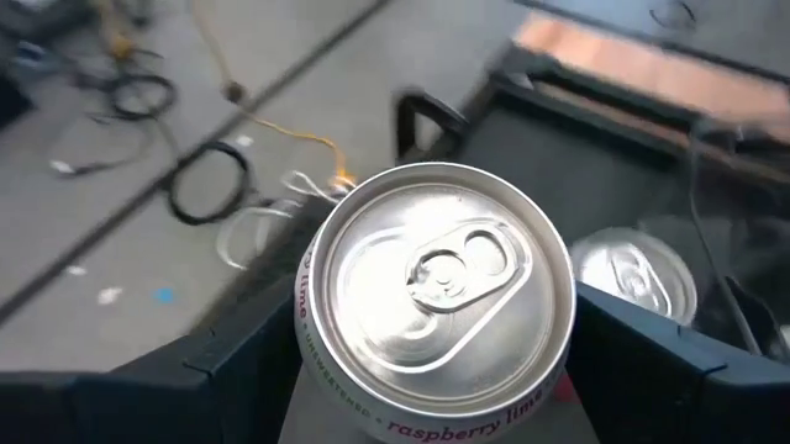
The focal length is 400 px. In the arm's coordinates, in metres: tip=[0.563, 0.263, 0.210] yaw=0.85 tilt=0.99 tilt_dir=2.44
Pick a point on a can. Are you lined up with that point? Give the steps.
Can: at (437, 290)
Where the gripper would land if lowered straight down: (435, 297)
Offset right in the picture ≈ -0.001 m
Offset up in the picture ≈ -0.010 m
Picture right, in the arm's axes = (cos(yaw), sin(yaw)) = (cos(0.85), sin(0.85)) = (0.660, 0.751)
Picture up, in the arm's axes = (-sin(yaw), cos(yaw)) = (-0.751, 0.660)
Move = offset right × picture right + offset up × picture up = -0.001 × (0.660, 0.751) + (-0.010) × (-0.751, 0.660) = (0.007, -0.007) m
Target = tip + move = (0.563, 0.263) + (0.007, -0.007) = (0.570, 0.256) m
Distance to move = √(0.007² + (-0.007)²) = 0.010 m
Lined up (within 0.02 m)? 0.010 < 0.02, so yes
